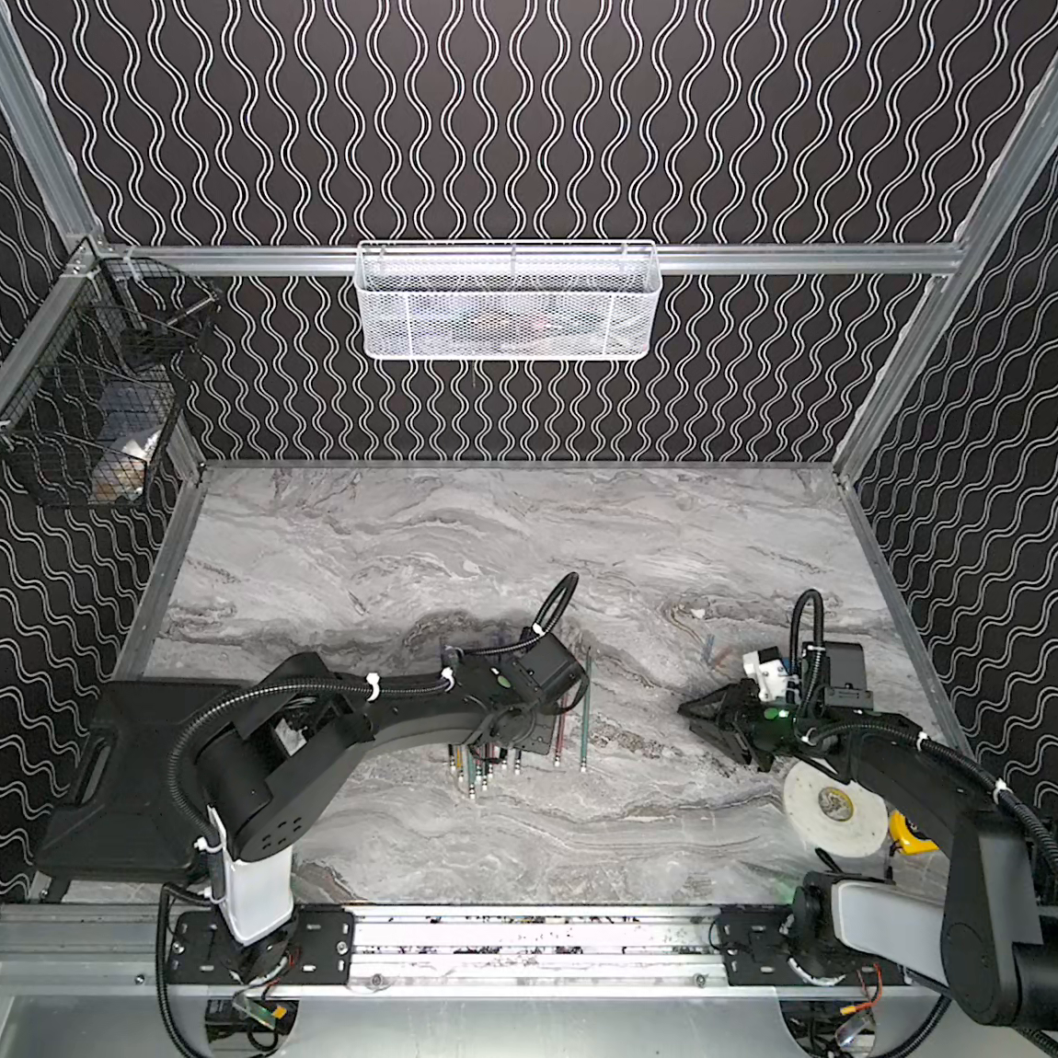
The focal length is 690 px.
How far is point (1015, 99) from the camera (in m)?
0.819
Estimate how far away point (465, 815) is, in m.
0.856
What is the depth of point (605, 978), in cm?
75.0
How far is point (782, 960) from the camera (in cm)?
74.6
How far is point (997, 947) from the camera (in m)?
0.422
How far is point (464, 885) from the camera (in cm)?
80.4
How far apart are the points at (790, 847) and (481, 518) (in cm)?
64.6
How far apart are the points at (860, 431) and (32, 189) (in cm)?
128.3
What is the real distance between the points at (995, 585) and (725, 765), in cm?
42.5
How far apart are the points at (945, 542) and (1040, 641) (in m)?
0.221
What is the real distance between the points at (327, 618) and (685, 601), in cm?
54.5
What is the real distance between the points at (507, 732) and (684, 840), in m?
0.321
